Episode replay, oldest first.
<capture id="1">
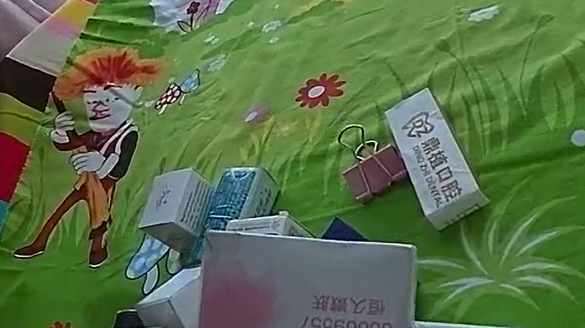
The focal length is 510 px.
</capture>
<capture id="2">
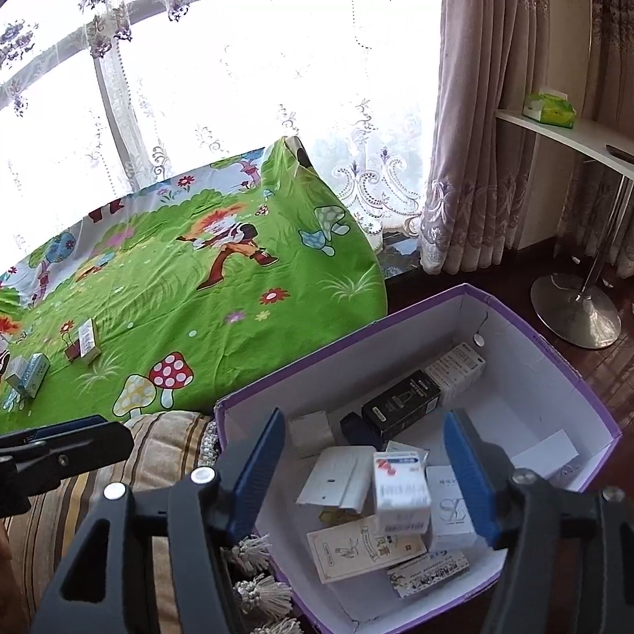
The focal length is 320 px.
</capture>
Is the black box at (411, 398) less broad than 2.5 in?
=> yes
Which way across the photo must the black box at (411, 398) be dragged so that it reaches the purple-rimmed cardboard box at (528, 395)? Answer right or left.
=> right
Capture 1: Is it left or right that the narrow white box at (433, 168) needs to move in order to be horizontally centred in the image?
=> left
